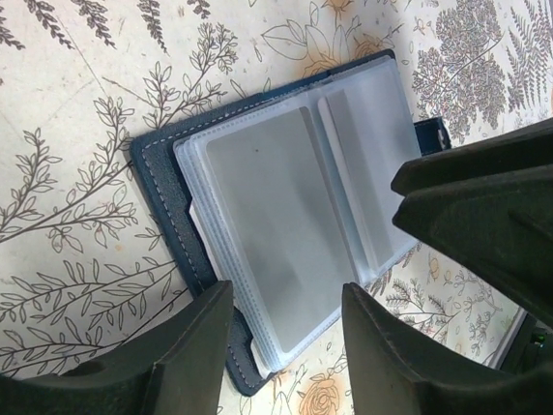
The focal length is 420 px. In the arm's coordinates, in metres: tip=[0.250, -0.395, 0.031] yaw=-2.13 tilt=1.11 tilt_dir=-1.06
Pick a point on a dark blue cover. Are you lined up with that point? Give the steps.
Dark blue cover: at (162, 183)
Spot straight below the gripper: (269, 287)
Gap right in the image ≈ -0.040 m
Gap up in the image ≈ 0.035 m
Image right, in the arm's axes = (cos(yaw), sin(yaw)) = (cos(-2.13), sin(-2.13)) = (-0.531, -0.848)
Image up, in the arm's axes = (-sin(yaw), cos(yaw)) = (0.848, -0.531)
Move = gap right × image right + gap up × image up = -0.040 × (-0.531, -0.848) + 0.035 × (0.848, -0.531) = (0.051, 0.015) m
Goal = tip + move = (0.250, -0.395) + (0.051, 0.015) = (0.301, -0.380) m
Length of the move = √(0.051² + 0.015²) = 0.053 m
Lined up (within 0.02 m)? 0.053 ≥ 0.02, so no
